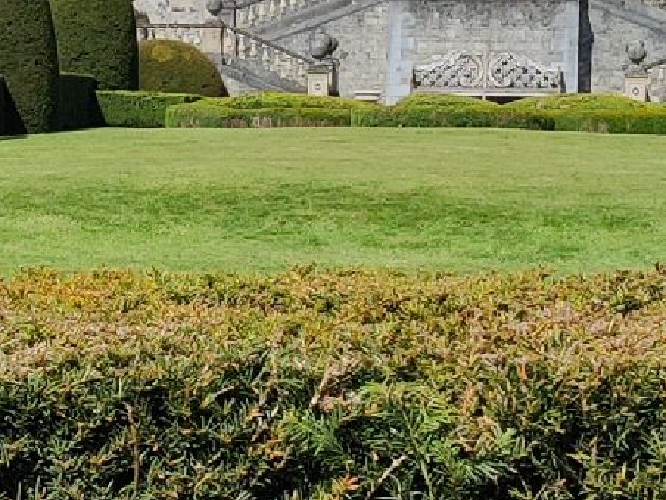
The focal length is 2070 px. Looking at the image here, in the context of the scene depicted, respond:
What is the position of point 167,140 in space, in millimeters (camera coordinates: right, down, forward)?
(-2093, -1374, 26000)

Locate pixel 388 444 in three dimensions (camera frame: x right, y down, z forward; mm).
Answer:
(108, 385, 4098)

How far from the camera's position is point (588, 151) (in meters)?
25.4

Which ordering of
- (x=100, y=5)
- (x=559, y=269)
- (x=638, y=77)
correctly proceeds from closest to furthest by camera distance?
(x=559, y=269) < (x=100, y=5) < (x=638, y=77)

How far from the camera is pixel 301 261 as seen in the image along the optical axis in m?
11.7

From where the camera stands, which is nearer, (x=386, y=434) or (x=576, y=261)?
(x=386, y=434)

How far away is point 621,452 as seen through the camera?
13.8ft

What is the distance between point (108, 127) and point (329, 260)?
23.6 metres

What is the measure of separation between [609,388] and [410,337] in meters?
0.55

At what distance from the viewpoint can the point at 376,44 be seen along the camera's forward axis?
49.2 metres

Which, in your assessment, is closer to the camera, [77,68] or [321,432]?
[321,432]

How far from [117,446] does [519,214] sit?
1069 cm

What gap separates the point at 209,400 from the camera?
13.3 feet

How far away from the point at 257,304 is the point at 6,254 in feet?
22.9

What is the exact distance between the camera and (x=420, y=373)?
4270 mm

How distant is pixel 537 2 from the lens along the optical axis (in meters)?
48.1

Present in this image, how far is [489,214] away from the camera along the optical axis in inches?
572

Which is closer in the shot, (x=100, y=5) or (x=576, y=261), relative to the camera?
(x=576, y=261)

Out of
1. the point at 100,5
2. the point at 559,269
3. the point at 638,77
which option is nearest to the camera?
the point at 559,269

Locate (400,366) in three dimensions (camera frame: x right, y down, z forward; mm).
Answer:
(136, 239, 4249)

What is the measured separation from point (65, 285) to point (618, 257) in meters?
7.35

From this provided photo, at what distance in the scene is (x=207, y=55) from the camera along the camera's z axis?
46756 millimetres

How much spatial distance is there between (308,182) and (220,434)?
40.7 feet
